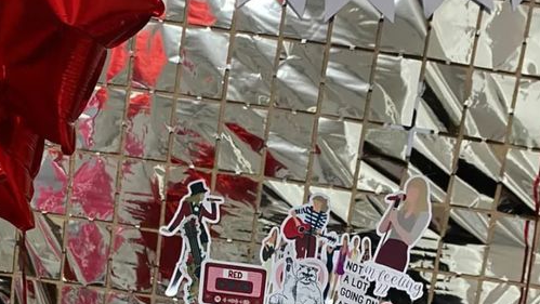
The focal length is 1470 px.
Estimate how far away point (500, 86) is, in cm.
151.0
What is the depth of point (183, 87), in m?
1.521
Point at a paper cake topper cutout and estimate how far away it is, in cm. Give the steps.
Location: (192, 237)
Opposite edges: (184, 300), (201, 180)
Apparent size = √((201 - 184)² + (300 - 180)²) = 121 px
Real size ≈ 10.4 cm
Depth = focal length · real size / apparent size = 1470 · 10.4 / 121 = 126.3 cm
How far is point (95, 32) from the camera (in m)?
1.172
